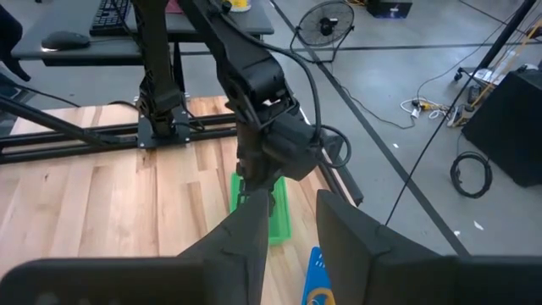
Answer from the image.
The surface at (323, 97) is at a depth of 243.4 centimeters.
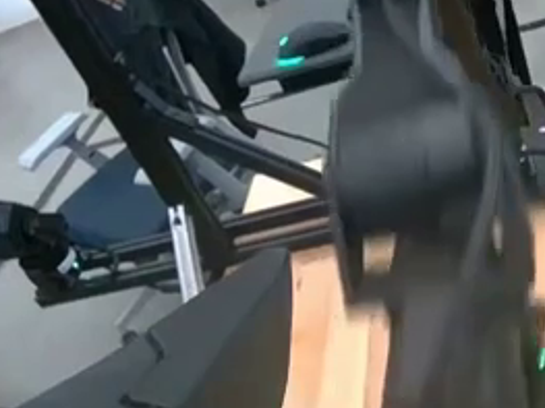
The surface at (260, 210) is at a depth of 90.0 centimeters.
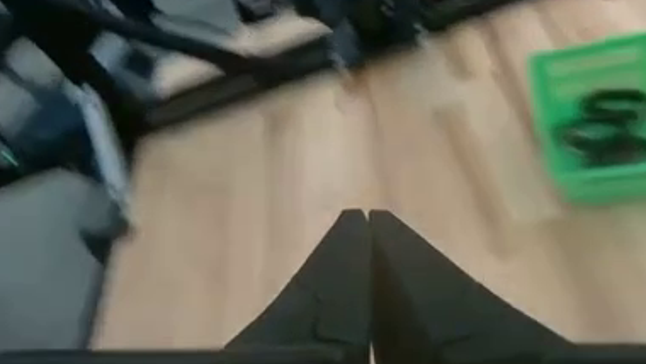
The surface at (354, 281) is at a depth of 7.5 centimeters.
